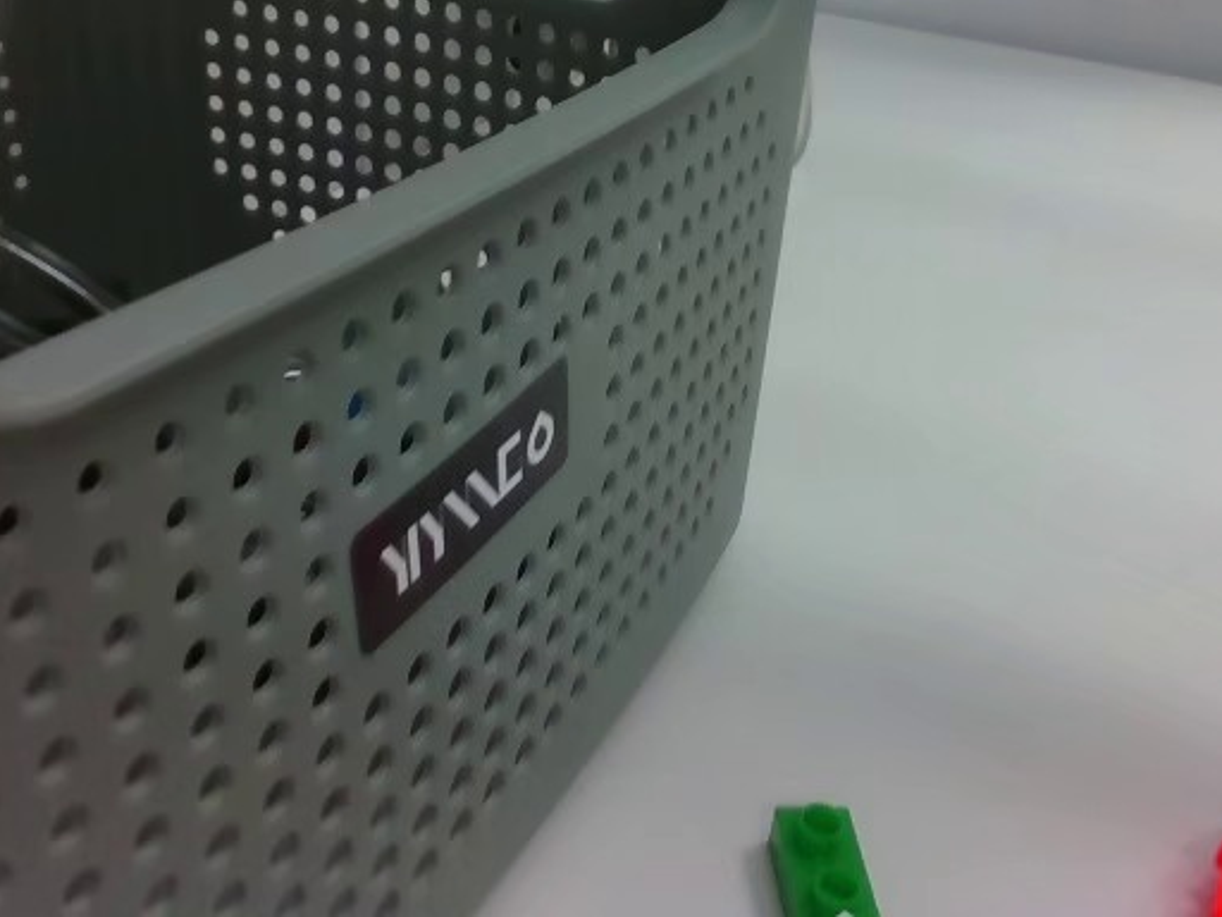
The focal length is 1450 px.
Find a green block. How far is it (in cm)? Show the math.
Position in the image: (817, 856)
Opposite edges: (777, 873), (861, 854)
Apparent size = sqrt((861 - 777)^2 + (873 - 854)^2) = 86 px
Physical size ≈ 1.7 cm
Depth = focal length * physical size / apparent size = 1450 * 1.7 / 86 = 28.7 cm
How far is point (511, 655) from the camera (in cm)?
25.2
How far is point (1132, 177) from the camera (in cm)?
67.2
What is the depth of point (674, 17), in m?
0.37
